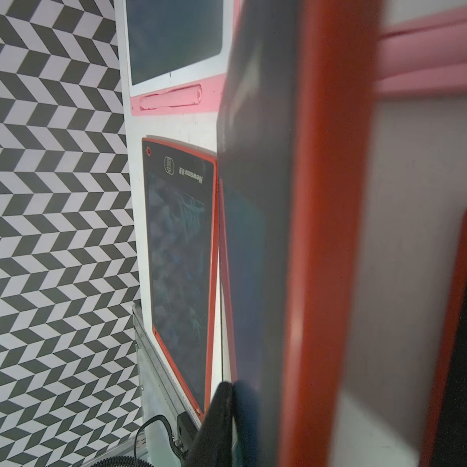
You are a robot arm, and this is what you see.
The three-part move needed to put the fingertips on the tablet at <178, 169> is 38 mm to the left, 44 mm up and 132 mm forward.
